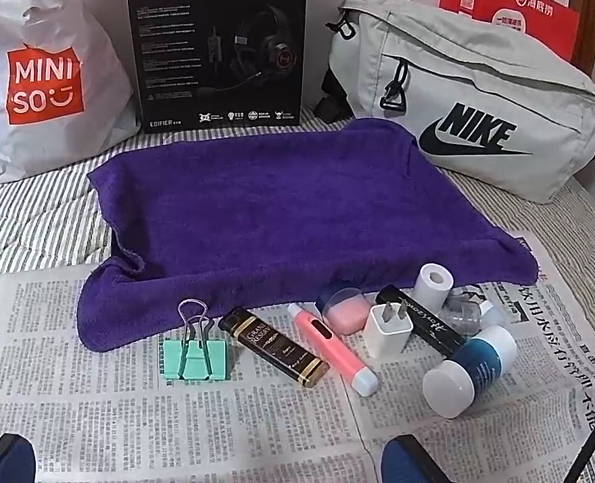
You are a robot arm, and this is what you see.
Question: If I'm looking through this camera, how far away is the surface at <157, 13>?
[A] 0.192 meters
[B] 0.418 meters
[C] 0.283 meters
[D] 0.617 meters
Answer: [B] 0.418 meters

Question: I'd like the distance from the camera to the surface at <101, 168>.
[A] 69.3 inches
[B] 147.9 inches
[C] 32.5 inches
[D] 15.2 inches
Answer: [D] 15.2 inches

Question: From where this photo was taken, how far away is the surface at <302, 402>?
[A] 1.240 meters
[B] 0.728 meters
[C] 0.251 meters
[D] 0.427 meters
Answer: [C] 0.251 meters

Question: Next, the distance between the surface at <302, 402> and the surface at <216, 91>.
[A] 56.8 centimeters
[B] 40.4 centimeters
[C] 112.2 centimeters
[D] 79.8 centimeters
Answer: [B] 40.4 centimeters

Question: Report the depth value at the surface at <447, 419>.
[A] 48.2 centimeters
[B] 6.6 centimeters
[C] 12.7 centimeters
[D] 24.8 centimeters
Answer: [D] 24.8 centimeters

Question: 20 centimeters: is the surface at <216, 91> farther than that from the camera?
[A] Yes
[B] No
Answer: [A] Yes

